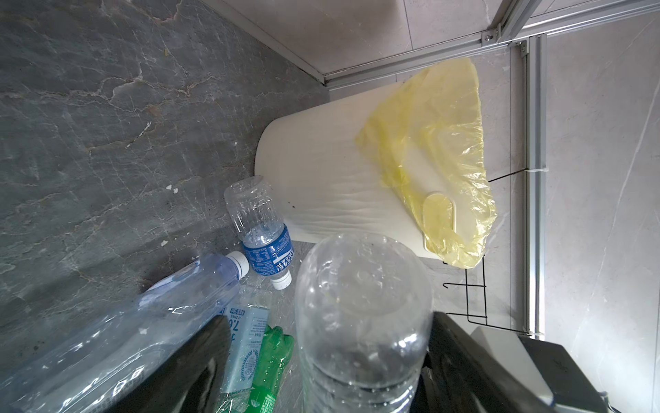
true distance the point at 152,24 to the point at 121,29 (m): 0.03
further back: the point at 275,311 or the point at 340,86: point at 340,86
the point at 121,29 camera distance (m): 0.21
